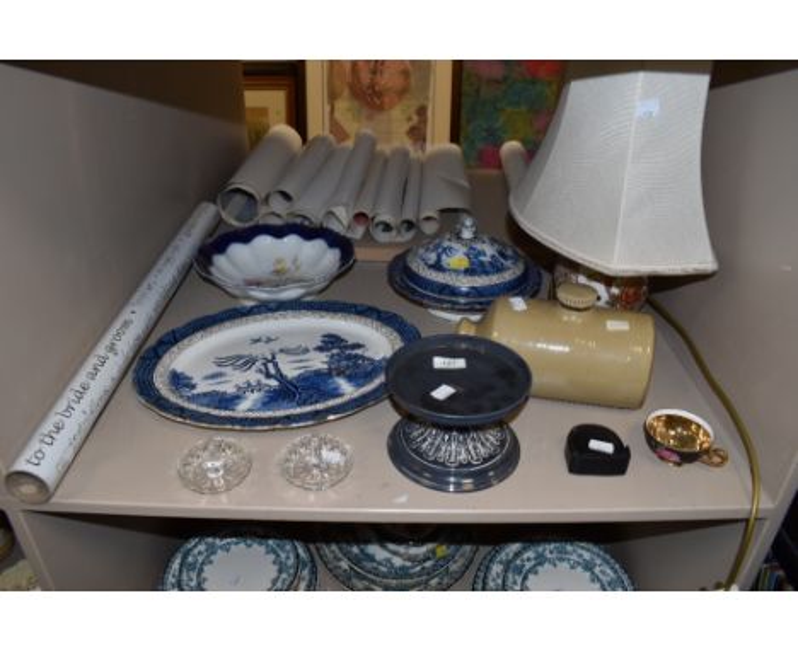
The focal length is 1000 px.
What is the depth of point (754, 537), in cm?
121.7
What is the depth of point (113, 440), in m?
1.242
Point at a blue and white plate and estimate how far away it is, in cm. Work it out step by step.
Position in the image: (273, 363)
Endpoints: (133, 380), (416, 336)
Size in pixels = √((416 − 133)² + (380 − 336)²) = 286 px
True size ≈ 39.2 cm
Distance = focal length × true size ÷ size in pixels = 1000 × 39.2 ÷ 286 = 137.1 cm
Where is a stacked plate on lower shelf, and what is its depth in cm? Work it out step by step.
Position in the image: (398, 561)
Endpoints: (321, 559), (473, 559)
Size in pixels = 473 − 321 = 152 px
True size ≈ 23.1 cm
Distance = focal length × true size ÷ size in pixels = 1000 × 23.1 ÷ 152 = 152.0 cm
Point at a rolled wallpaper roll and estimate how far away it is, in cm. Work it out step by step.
Position in the image: (104, 370)
Endpoints: (19, 496), (210, 203)
Size in pixels = √((210 − 19)² + (496 − 203)²) = 350 px
True size ≈ 43.7 cm
Distance = focal length × true size ÷ size in pixels = 1000 × 43.7 ÷ 350 = 124.9 cm
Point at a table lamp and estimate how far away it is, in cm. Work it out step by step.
Position in the image: (623, 172)
Endpoints: (621, 305), (640, 63)
Size in pixels = √((640 − 621)² + (305 − 63)²) = 243 px
True size ≈ 29.7 cm
Distance = focal length × true size ÷ size in pixels = 1000 × 29.7 ÷ 243 = 122.2 cm
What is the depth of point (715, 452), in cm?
123.0
